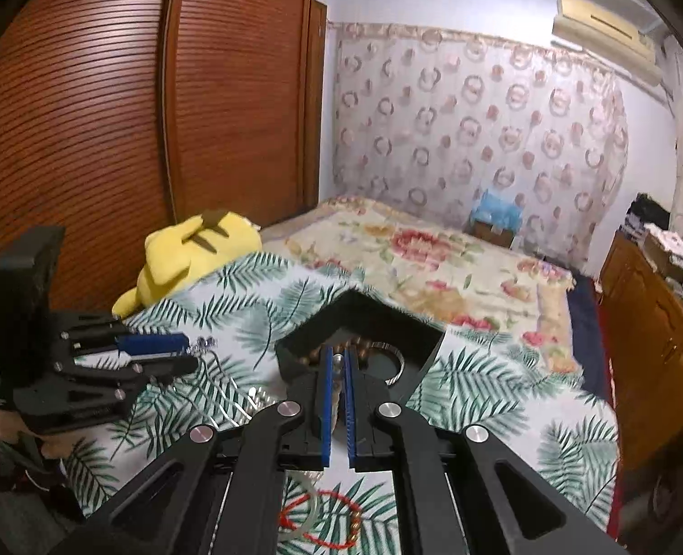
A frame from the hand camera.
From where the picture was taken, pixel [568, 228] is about 1467 millimetres away.
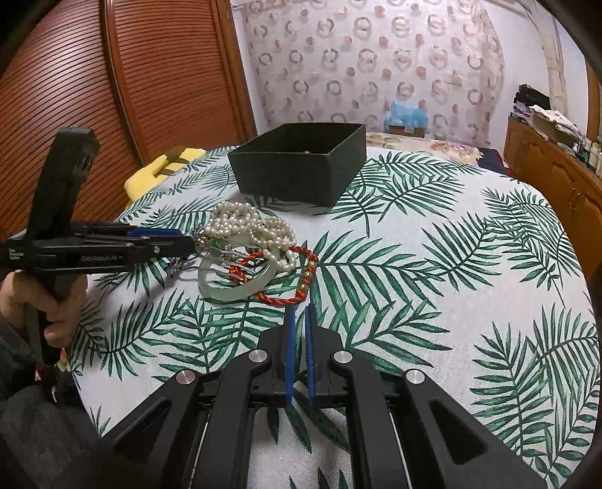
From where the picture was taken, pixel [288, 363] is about 78 millimetres away.
